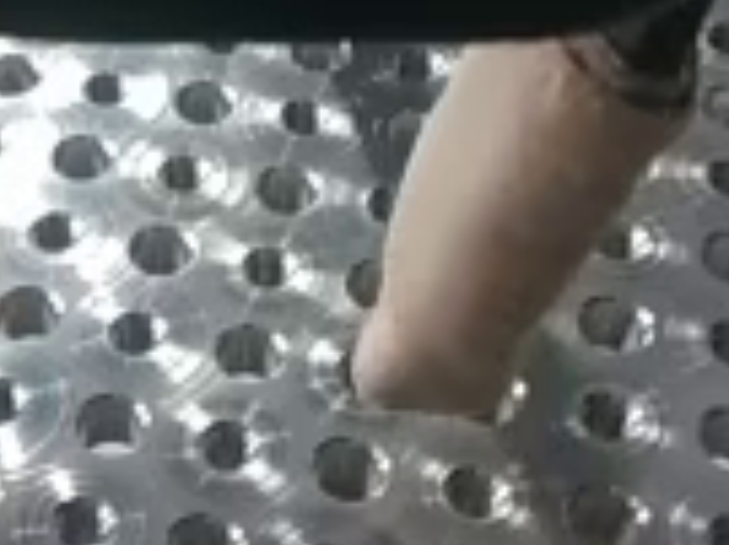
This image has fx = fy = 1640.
What's the distance to point <413, 493> from the camera position? Round it. Answer in a sentence. Relative to the camera, point <413, 493> sits at a depth of 19 cm.
What's the distance to point <305, 348> from the camera position? Round it. Answer in a sentence. Relative to the camera, point <305, 348> sits at a depth of 20 cm.
What's the distance to point <585, 348> from the camera position? Round it. Answer in a sentence. Relative to the camera, point <585, 348> sits at a depth of 21 cm.
What's the distance to point <245, 450> from the camera position? Round it. Answer in a sentence. Relative to the camera, point <245, 450> sits at a depth of 19 cm.
What's the distance to point <542, 439> from the camera position? Round it. Answer in a sentence. Relative to the camera, point <542, 439> sits at a depth of 20 cm.
What's the distance to point <580, 299> from the camera position? Round it. Answer in a sentence. Relative to the camera, point <580, 299> sits at a depth of 21 cm.
